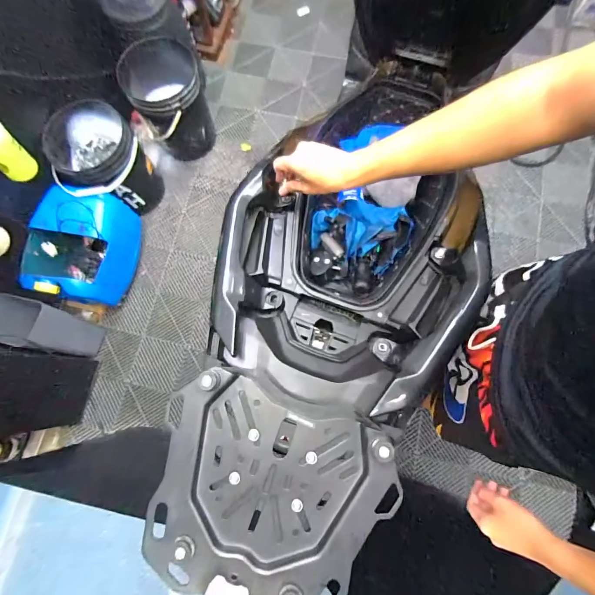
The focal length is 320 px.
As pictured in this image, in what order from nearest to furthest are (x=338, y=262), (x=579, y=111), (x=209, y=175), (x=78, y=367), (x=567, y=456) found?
(x=579, y=111) → (x=567, y=456) → (x=338, y=262) → (x=78, y=367) → (x=209, y=175)

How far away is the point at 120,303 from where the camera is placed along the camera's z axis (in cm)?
139.2

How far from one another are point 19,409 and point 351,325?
4.182 feet

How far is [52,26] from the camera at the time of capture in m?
1.143

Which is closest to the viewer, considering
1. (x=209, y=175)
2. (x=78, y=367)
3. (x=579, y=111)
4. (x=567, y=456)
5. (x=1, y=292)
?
(x=579, y=111)

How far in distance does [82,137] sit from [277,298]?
1.284m

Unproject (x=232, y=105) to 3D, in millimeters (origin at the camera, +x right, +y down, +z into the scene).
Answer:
(-341, -999, 1674)

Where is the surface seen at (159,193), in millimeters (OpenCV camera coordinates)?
(-655, -494, 1527)

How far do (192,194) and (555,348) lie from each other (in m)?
1.500

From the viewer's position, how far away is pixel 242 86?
164.3cm

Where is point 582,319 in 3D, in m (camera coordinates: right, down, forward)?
(0.392, 0.030, 0.443)

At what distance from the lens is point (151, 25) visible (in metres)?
1.301

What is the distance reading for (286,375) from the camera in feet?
1.571

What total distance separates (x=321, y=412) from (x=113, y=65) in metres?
1.574

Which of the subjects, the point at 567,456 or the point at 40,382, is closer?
the point at 567,456

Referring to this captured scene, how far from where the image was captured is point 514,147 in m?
0.349

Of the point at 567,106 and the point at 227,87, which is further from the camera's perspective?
the point at 227,87

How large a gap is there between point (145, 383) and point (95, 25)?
1.401m

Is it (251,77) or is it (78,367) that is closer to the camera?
(78,367)

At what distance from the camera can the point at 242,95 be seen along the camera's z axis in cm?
165.3

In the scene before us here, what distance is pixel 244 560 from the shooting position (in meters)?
0.372

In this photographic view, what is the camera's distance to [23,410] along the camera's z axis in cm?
114.6

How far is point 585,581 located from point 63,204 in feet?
5.095
